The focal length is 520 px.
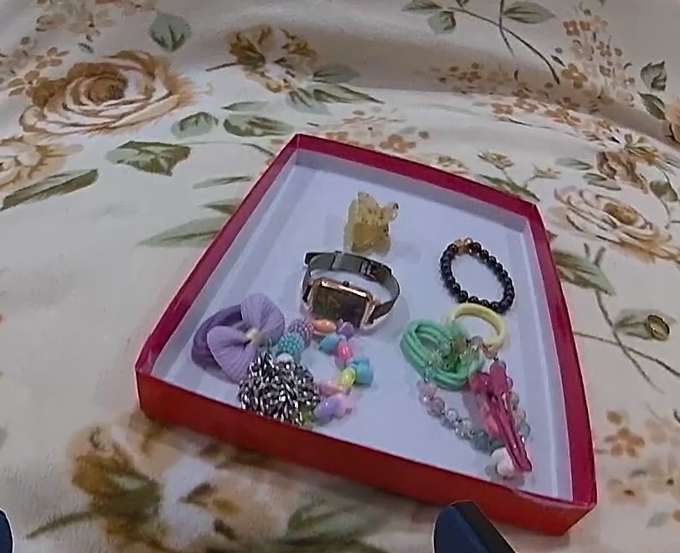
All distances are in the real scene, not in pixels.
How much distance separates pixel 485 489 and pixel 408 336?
0.105 metres

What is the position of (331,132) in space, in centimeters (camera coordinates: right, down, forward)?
(-0.4, -14.5, 50.8)

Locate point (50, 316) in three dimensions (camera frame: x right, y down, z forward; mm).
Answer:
(-172, 20, 274)

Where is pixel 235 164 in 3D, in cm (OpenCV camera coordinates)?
(-9.0, -10.2, 45.0)

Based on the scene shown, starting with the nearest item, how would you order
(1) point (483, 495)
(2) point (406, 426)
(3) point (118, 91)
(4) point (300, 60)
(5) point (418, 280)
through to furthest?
(1) point (483, 495) < (2) point (406, 426) < (5) point (418, 280) < (3) point (118, 91) < (4) point (300, 60)

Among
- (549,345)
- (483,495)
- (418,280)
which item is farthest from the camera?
(418,280)

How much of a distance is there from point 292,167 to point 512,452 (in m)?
0.293

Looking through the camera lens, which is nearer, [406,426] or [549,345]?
[406,426]

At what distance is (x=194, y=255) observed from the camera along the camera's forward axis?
31.8 cm

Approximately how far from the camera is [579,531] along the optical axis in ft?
0.679

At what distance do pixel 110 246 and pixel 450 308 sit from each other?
0.230 m

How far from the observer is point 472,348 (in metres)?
0.271

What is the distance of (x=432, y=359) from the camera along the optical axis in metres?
0.268

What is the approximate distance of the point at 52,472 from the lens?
0.609ft

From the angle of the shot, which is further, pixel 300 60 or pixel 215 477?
pixel 300 60

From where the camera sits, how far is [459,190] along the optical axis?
42.7 centimetres

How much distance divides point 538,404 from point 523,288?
4.33 inches

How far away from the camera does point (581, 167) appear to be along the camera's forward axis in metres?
0.549

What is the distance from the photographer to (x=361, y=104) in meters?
0.574

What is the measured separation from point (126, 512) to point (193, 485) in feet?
0.103

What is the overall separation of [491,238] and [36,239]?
34.9cm

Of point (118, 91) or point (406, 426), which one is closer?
point (406, 426)

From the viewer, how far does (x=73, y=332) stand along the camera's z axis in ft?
0.867
